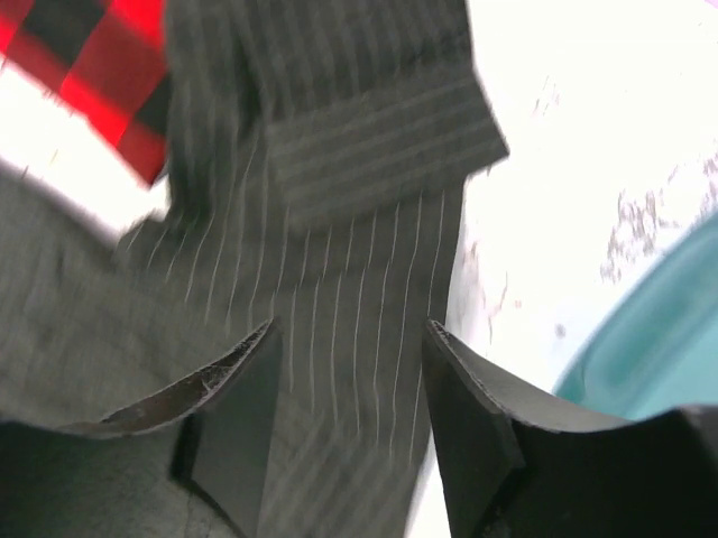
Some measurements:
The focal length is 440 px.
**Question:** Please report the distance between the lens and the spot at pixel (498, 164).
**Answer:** 23.1 cm

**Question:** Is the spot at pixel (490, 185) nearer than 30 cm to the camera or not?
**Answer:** yes

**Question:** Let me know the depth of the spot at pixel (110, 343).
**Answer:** 25.7 cm

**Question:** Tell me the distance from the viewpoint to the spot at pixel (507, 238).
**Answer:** 23.3 cm

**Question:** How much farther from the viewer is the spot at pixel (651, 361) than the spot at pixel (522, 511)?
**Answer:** 9.7 cm

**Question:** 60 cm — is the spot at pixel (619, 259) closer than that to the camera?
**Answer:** yes

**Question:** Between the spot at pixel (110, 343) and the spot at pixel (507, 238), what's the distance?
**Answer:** 23.5 cm

